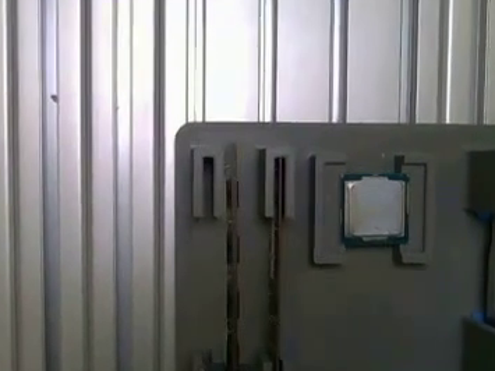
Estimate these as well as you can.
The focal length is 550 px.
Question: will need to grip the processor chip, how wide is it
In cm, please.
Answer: 3.4 centimetres

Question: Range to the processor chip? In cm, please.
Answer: 28.5 centimetres

